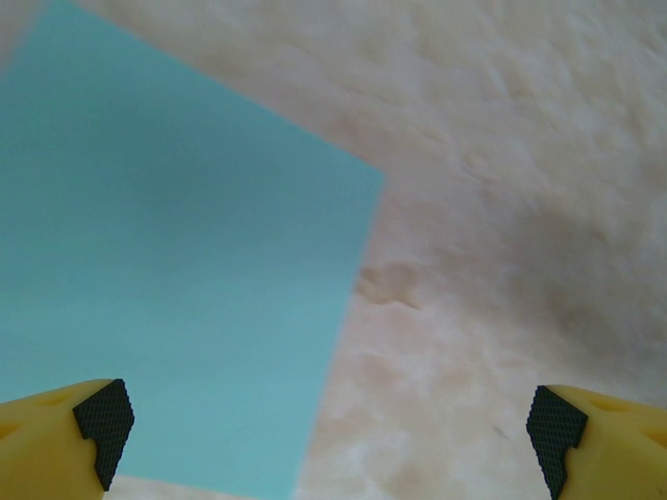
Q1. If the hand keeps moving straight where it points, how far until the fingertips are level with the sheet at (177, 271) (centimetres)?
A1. 10.2 centimetres along the approach axis.

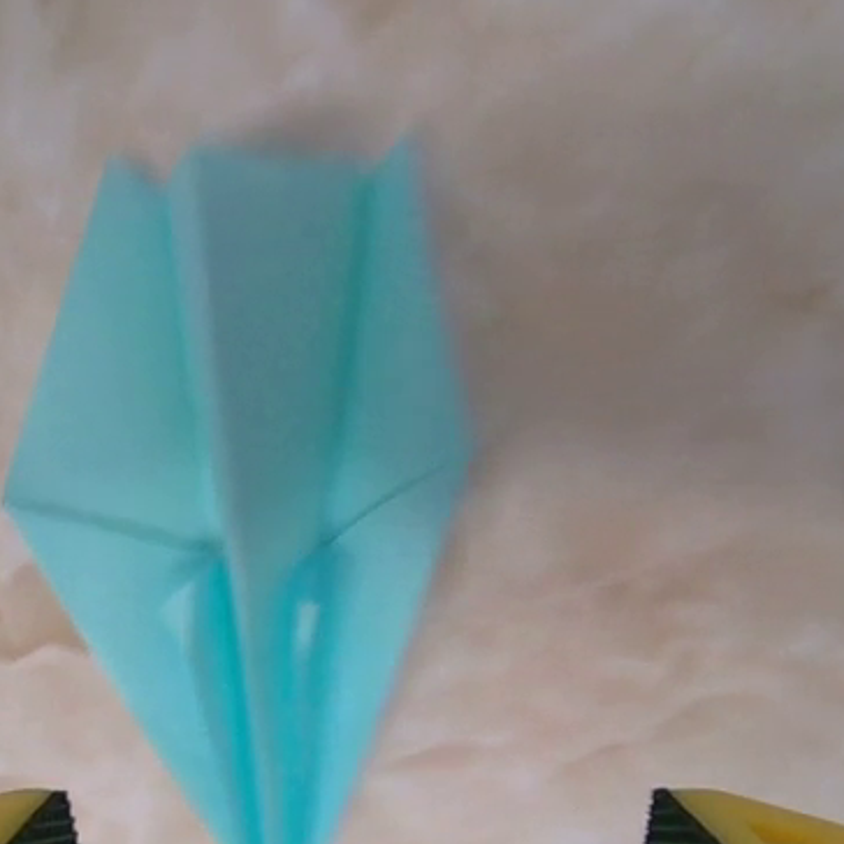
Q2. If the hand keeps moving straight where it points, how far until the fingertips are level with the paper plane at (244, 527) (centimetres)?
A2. 13.5 centimetres along the approach axis.

